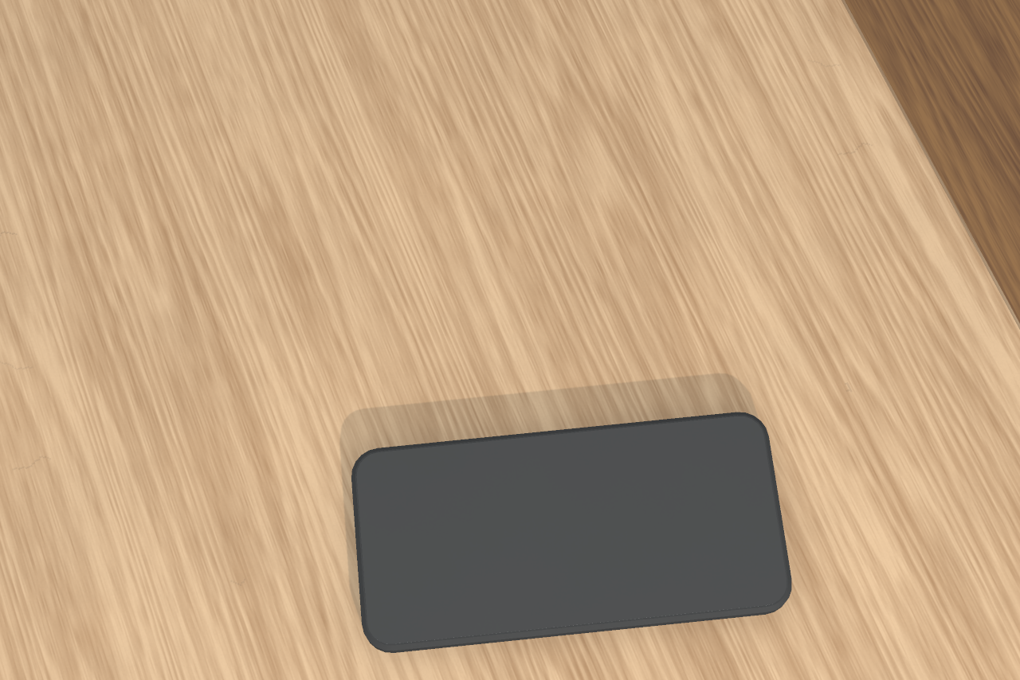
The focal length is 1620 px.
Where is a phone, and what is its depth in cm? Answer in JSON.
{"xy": [568, 532], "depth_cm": 54.2}
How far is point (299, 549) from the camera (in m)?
0.55
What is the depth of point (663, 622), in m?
0.53
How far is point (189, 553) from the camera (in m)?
0.55
